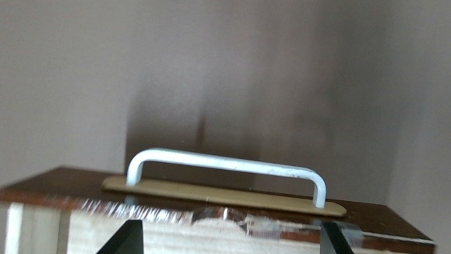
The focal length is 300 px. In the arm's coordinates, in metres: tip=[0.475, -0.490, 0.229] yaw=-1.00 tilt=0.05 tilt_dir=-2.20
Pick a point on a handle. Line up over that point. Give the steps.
Handle: at (226, 166)
Spot straight below the gripper: (237, 169)
Offset right in the image ≈ -0.010 m
Offset up in the image ≈ 0.003 m
Image right, in the arm's axes = (cos(yaw), sin(yaw)) = (cos(-1.00), sin(-1.00)) = (0.540, -0.841)
Image up, in the arm's axes = (-sin(yaw), cos(yaw)) = (0.841, 0.540)
Move = offset right · image right + offset up · image up = -0.010 · (0.540, -0.841) + 0.003 · (0.841, 0.540) = (-0.003, 0.010) m
Goal = tip + move = (0.475, -0.490) + (-0.003, 0.010) = (0.472, -0.480) m
Length of the move = √((-0.003)² + 0.010²) = 0.010 m
Lined up to begin with (within 0.02 m)? 0.010 < 0.02, so yes
